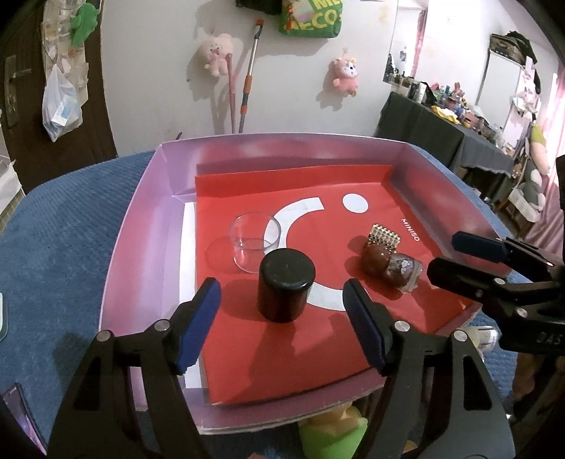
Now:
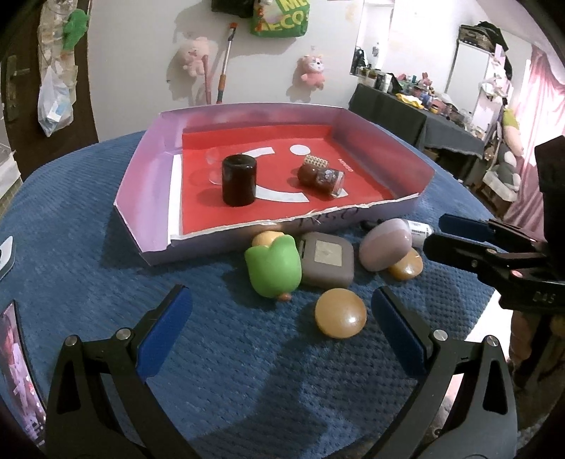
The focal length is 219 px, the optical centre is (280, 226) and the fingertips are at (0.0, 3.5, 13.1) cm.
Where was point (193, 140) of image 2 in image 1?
[211, 185]
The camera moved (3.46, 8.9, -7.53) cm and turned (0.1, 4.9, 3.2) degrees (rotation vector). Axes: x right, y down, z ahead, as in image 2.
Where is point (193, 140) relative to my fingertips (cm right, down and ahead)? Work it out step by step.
Same point in image 1: (211, 185)
Lens distortion: too large to triangulate
Estimated depth ≈ 29.1 cm
Right of the camera ≈ -13.0 cm
Down from the camera ≈ -12.8 cm
From the fingertips = (right, down, depth) - fingertips = (-13.0, -12.8, 29.1) - (0.0, 3.5, 13.1) = (-13.0, -16.3, 16.0) cm
If I closed now, would that point be between the fingertips? no
